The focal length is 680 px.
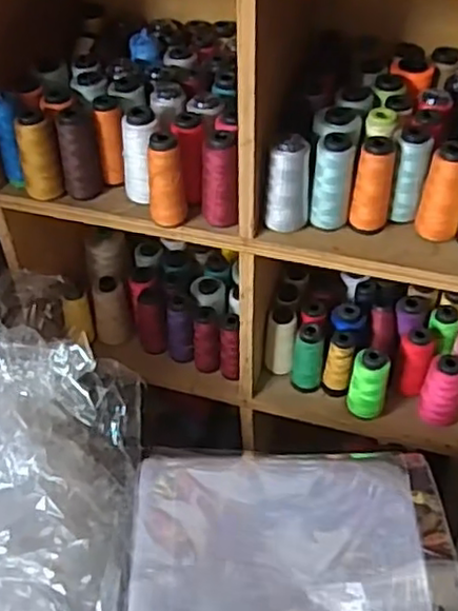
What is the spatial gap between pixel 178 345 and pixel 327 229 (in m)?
0.343

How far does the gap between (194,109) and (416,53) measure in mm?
331

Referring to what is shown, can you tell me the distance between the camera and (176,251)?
1.072 metres

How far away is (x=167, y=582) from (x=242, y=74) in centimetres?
50.0

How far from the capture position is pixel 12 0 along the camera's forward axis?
822mm

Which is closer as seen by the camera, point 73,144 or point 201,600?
point 201,600

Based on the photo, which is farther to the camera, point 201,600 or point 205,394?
point 205,394

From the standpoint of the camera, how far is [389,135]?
749mm

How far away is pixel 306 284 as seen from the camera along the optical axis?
1028 mm

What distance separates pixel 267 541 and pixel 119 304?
0.467m

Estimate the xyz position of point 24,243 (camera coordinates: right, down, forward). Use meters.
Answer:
(-0.292, -0.089, 0.958)

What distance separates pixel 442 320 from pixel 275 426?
1.472 feet

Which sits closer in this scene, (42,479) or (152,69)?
(42,479)

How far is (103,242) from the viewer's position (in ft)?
3.646

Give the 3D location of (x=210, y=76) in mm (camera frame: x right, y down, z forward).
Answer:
(-24, -291, 844)

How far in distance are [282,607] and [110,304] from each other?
0.534 meters

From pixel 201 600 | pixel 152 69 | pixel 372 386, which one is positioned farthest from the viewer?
pixel 372 386

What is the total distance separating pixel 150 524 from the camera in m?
0.717

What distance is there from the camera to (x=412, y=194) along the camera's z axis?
0.770m

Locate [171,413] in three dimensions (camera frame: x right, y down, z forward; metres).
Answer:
(-0.112, 0.205, 1.314)

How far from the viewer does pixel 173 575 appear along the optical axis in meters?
0.686

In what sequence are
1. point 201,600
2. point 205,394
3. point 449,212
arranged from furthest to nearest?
1. point 205,394
2. point 449,212
3. point 201,600

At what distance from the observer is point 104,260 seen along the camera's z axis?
1.115 meters
